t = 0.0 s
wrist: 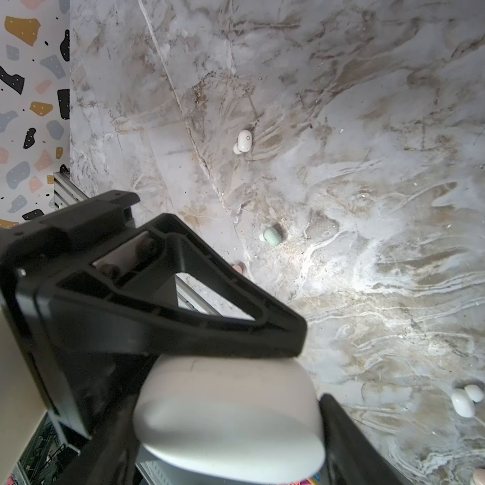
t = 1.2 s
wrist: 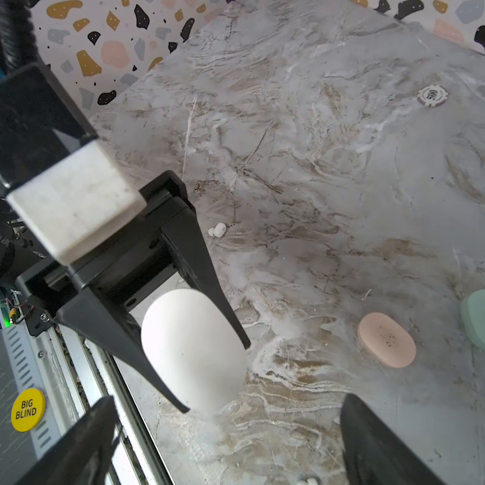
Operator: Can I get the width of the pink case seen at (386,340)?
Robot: 0.042 metres.
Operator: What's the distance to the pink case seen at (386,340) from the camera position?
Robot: 0.302 metres.
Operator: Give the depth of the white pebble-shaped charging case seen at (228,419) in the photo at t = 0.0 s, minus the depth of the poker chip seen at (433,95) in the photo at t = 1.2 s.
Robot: -0.352 metres.
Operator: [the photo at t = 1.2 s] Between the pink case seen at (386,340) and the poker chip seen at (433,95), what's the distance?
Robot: 0.369 metres.
